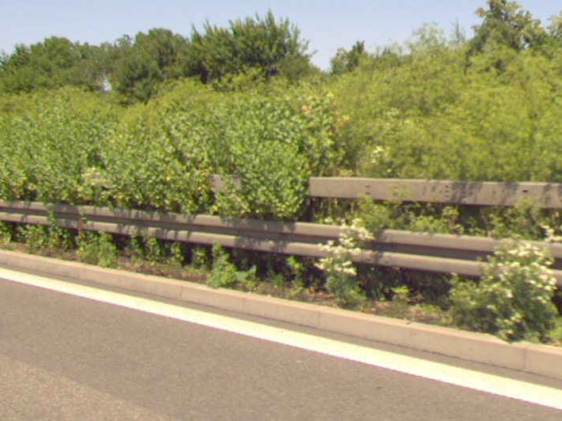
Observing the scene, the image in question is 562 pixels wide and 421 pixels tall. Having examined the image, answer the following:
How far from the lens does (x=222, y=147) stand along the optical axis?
28.8 ft

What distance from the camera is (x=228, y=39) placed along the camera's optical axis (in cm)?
5055

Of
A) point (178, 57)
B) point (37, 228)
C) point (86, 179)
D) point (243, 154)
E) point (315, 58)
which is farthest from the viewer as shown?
point (178, 57)

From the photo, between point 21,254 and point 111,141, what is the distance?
2.27 metres

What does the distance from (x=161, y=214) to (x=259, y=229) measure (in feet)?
6.74

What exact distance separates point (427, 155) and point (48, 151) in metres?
6.19

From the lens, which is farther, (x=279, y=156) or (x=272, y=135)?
(x=272, y=135)

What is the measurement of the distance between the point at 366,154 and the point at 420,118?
617 mm

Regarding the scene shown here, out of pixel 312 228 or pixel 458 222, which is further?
pixel 312 228

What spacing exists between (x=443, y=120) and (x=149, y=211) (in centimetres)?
455

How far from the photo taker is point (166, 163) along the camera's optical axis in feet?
30.2

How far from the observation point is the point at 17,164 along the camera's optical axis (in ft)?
38.6

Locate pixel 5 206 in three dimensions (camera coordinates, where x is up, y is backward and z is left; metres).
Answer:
(0.09, -12.48, 4.02)

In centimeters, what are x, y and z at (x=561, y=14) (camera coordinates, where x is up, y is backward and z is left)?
(931, -3692, -1373)

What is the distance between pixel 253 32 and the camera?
51022mm

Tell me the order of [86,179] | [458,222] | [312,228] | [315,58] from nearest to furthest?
[458,222]
[312,228]
[86,179]
[315,58]

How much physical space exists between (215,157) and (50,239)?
3.39 m

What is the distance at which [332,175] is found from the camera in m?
7.65

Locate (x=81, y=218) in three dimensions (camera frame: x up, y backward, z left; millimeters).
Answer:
(-65, -10395, 2445)

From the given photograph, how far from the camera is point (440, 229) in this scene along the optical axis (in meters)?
6.58

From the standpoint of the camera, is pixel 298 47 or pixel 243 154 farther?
pixel 298 47

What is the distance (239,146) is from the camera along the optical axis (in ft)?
27.8

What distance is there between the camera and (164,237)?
30.5ft
